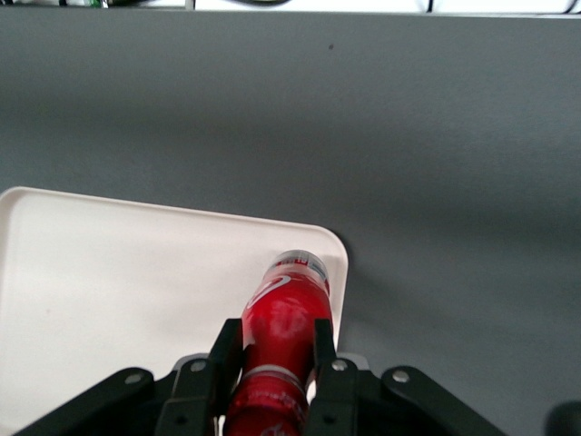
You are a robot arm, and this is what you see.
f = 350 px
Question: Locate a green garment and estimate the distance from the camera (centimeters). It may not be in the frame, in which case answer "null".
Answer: null

Question: Give a pixel on a bottle, and its distance along the optical axis in centimeters. It may not be in the frame, in which case answer "null".
Answer: column 283, row 318, 15.0 centimetres

Question: Report the depth value at pixel column 173, row 239. Give it in centimeters. Answer in a sentence.
Answer: The camera sees pixel column 173, row 239 at a depth of 35.4 centimetres.

